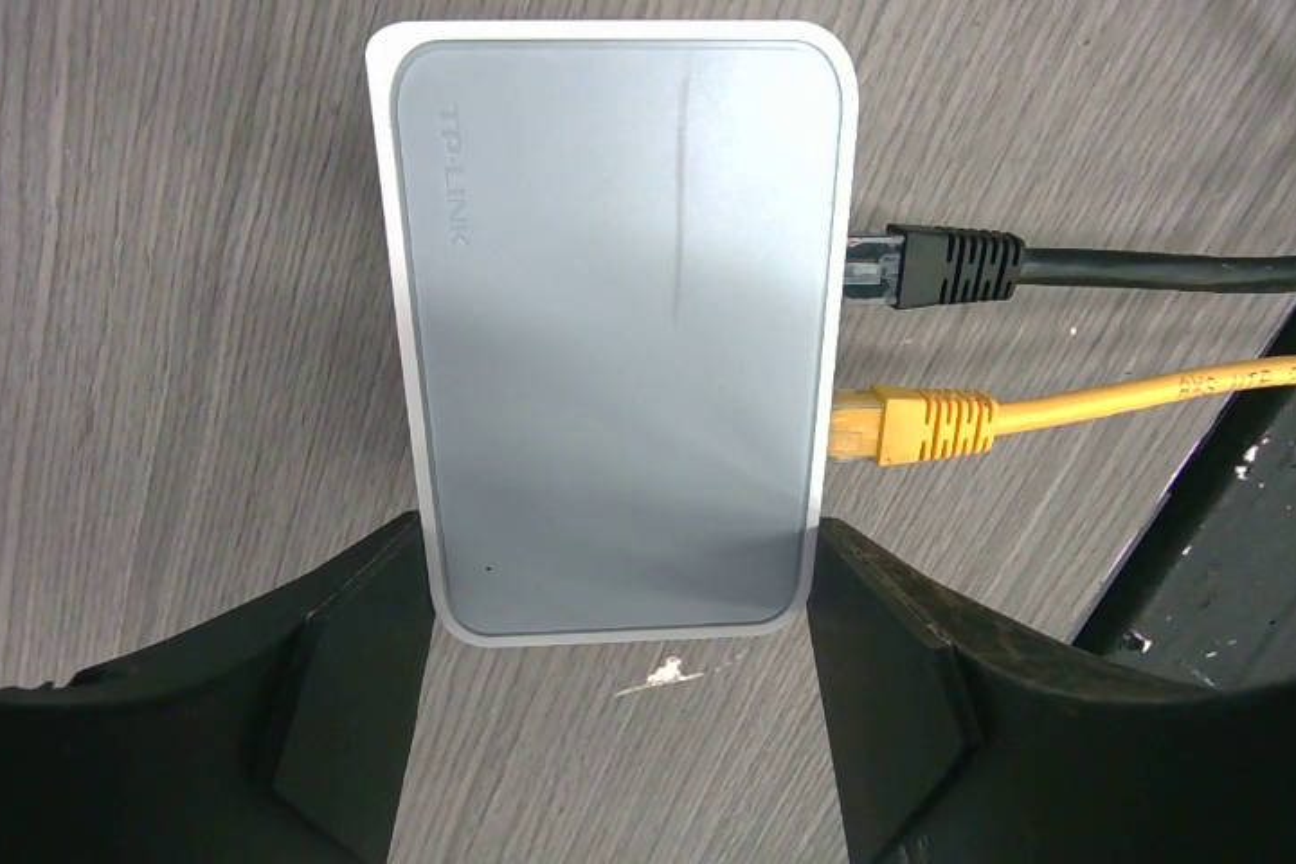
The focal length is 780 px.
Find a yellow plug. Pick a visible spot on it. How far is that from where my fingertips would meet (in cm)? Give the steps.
Where the fingertips would meet: pixel (614, 529), depth ≈ 14.9 cm
Yellow plug: pixel (899, 423), depth ≈ 13.8 cm
Ahead = object depth - fingertip depth = 13.8 - 14.9 = -1.1 cm
Right of the fingertips ≈ 5.1 cm
Down from the fingertips ≈ -2.0 cm
Total distance = sqrt(ahead^2 + right^2 + down^2) = sqrt((-1.1)^2 + 5.1^2 + (-2.0)^2) = 5.6 cm
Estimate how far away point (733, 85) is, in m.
0.107
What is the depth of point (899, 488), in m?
0.190
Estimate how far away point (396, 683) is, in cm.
12.1
